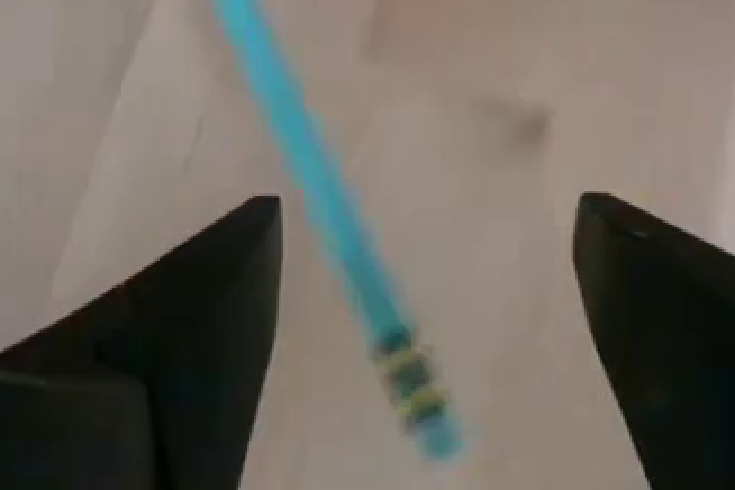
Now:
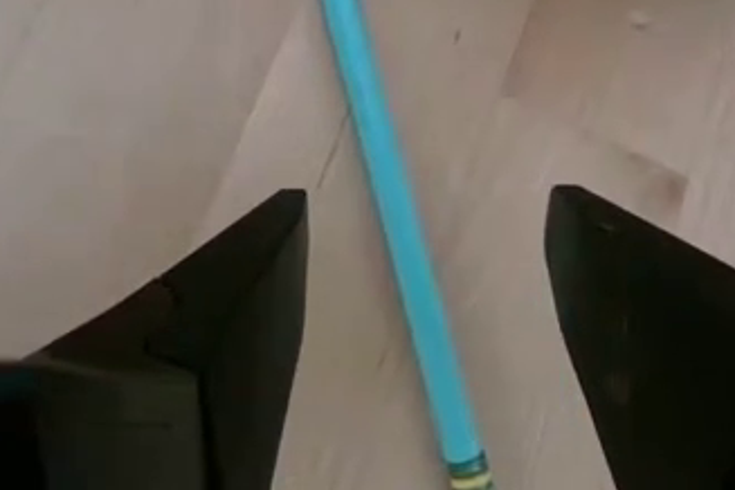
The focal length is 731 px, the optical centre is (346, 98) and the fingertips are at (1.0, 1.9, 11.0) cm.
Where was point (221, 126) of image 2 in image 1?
[88, 120]
